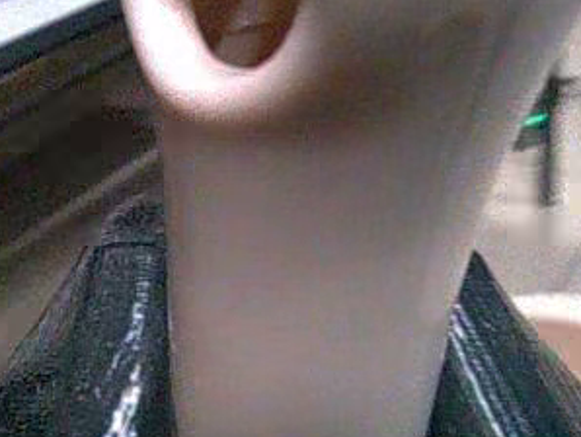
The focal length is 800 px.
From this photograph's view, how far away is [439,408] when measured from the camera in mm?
64

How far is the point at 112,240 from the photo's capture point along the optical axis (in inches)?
2.84

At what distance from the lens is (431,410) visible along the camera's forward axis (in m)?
0.064

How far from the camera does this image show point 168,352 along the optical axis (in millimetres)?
64

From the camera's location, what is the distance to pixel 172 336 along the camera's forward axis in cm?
6.3

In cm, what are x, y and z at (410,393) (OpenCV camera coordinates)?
(0.9, 1.3, 6.1)

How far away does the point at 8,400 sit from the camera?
61 mm

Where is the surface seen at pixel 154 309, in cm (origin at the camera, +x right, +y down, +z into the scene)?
(-1.1, 0.7, 6.6)

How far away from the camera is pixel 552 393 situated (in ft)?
0.209

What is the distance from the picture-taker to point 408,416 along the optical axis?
61mm

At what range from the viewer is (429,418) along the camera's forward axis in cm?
6.4

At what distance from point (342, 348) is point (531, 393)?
0.017 m

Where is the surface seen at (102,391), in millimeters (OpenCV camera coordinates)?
(-14, 13, 59)
